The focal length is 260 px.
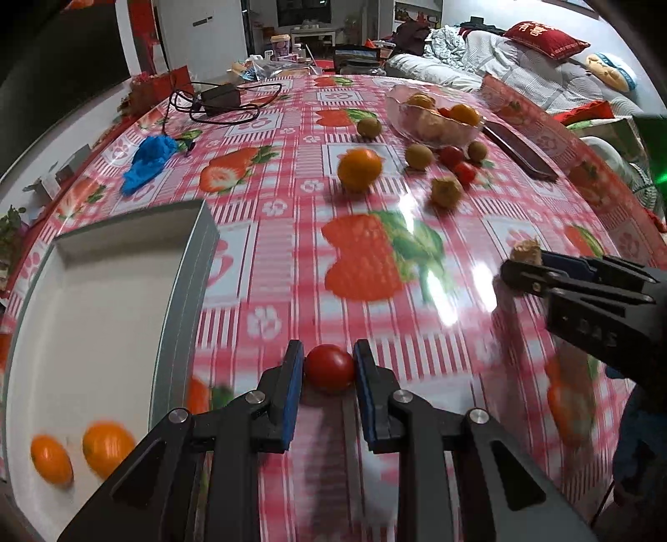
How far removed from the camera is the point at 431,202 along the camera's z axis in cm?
19.0

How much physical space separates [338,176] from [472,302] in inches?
5.36

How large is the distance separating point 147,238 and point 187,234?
1.56 inches

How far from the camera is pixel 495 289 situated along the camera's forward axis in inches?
5.66

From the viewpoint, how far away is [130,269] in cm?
15.7

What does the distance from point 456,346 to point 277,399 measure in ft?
0.330

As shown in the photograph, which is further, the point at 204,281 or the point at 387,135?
the point at 387,135

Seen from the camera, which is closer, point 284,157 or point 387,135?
point 284,157

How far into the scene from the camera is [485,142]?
10.75 inches

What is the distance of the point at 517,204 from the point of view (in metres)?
0.196

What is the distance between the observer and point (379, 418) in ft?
0.228

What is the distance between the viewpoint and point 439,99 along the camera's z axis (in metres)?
0.258

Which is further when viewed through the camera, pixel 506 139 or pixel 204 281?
pixel 506 139

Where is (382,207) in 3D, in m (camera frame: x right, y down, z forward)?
(0.042, -0.059, 0.186)

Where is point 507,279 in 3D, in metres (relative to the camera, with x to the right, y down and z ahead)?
(0.119, -0.004, 0.140)

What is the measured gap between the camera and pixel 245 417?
66mm

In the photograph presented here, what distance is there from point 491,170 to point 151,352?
354 millimetres

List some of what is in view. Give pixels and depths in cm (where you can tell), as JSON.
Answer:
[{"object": "grey tray", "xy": [104, 300]}, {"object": "table", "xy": [292, 259], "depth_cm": 16.0}, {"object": "red cherry tomato", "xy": [329, 368], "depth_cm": 10.6}]
